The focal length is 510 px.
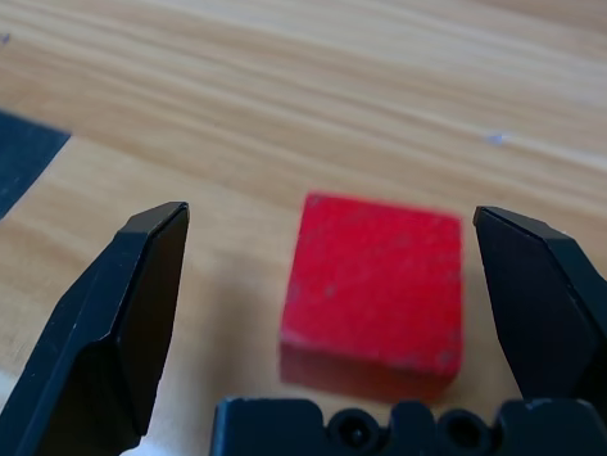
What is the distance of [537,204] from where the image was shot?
0.171 m

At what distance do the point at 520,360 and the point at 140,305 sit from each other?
0.253 ft

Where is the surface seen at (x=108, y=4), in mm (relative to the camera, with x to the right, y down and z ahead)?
(-95, -109, 237)

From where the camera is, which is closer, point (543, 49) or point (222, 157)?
point (222, 157)

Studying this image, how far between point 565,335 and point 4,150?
7.53 inches

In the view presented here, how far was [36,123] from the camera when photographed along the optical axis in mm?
193

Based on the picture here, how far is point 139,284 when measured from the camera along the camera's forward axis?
91mm

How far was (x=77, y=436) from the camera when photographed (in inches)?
2.99

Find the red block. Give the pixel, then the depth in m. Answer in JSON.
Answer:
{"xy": [376, 283], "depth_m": 0.119}

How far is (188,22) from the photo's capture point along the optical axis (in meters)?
0.228

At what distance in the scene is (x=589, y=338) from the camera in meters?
0.083

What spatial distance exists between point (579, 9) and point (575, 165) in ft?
0.321

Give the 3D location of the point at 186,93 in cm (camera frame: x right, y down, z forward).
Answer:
(-4.8, -5.5, 20.3)

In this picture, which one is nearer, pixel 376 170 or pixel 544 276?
pixel 544 276

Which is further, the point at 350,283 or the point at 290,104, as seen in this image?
the point at 290,104

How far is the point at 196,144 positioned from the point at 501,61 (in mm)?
132

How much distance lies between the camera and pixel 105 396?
84mm

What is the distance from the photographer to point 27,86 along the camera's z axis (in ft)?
0.674
